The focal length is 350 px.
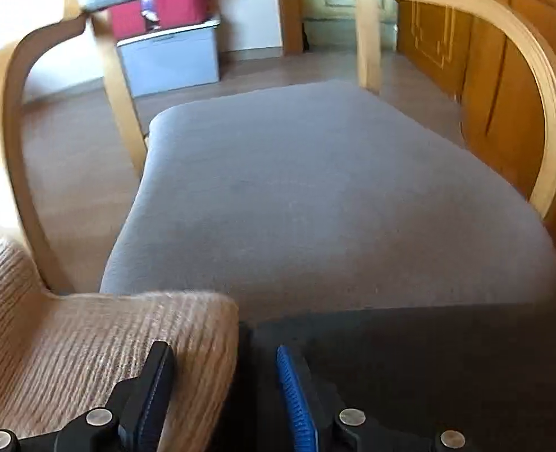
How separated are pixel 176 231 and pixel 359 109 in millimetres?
297

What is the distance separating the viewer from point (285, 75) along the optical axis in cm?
177.7

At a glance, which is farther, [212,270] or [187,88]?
[187,88]

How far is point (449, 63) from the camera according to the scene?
4.918 feet

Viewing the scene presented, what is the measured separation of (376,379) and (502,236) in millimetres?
233

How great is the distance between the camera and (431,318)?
140 mm

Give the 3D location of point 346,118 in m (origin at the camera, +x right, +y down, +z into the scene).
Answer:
(0.090, -0.137, 0.421)

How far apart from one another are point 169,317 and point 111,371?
33mm

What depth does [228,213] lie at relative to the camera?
304 millimetres

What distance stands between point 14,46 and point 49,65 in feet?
7.283

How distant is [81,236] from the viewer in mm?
946

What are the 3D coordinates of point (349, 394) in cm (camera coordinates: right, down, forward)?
(2.9, 6.2, 11.7)

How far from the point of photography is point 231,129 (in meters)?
0.415

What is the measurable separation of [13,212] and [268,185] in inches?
8.81

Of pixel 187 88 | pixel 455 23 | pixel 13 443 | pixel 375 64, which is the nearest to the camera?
pixel 13 443

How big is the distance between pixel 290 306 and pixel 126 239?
0.164 m

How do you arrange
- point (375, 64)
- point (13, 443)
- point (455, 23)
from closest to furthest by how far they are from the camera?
point (13, 443), point (375, 64), point (455, 23)

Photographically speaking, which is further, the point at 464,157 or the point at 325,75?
the point at 325,75

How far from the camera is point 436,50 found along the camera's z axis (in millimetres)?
1616

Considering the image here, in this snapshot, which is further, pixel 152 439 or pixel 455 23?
pixel 455 23

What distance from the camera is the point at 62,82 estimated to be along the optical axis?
1838mm

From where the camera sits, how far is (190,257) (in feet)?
0.885

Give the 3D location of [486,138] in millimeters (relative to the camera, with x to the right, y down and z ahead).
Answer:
(774, -336, 1072)
